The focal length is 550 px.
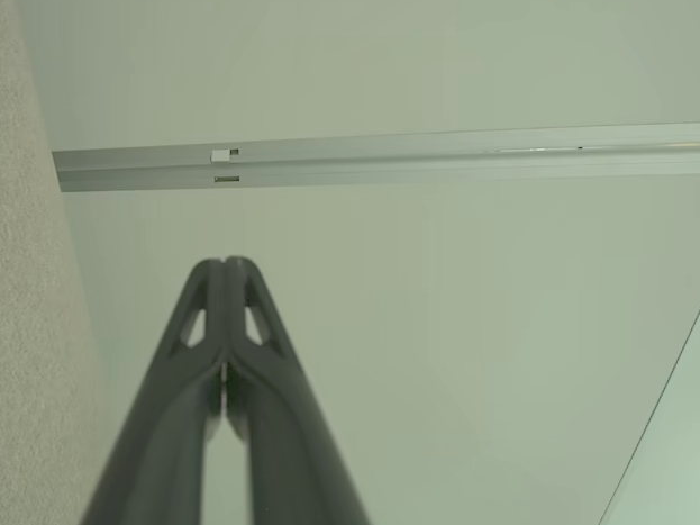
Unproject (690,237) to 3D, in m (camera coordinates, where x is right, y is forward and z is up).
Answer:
(0.456, 0.876, 0.036)

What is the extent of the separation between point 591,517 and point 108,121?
1.179 metres

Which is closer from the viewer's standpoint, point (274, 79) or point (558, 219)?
point (274, 79)

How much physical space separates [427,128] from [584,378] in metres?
0.525

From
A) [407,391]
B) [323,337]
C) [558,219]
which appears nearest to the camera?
[558,219]

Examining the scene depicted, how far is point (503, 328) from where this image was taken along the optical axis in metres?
0.932

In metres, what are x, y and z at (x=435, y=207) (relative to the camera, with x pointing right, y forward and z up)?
(0.113, 0.799, 0.077)

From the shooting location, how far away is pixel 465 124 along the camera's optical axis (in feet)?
2.422

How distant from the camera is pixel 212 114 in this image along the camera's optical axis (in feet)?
2.218

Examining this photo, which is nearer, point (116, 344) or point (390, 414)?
point (116, 344)

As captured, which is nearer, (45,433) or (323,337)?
(45,433)

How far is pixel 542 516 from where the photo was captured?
1217 mm

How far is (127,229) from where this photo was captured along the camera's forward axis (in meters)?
0.761

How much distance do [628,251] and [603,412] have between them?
327 mm

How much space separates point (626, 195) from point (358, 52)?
16.21 inches

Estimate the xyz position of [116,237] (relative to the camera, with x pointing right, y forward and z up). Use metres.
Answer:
(-0.340, 0.764, 0.038)

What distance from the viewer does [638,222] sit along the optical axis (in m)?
0.851

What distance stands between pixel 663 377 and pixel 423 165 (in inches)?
22.55

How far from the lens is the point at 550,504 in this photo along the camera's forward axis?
3.920ft

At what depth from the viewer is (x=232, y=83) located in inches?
25.98

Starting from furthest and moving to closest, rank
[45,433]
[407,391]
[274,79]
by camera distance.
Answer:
[407,391], [274,79], [45,433]

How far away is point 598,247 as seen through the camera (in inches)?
34.06

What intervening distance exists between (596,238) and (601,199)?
61mm
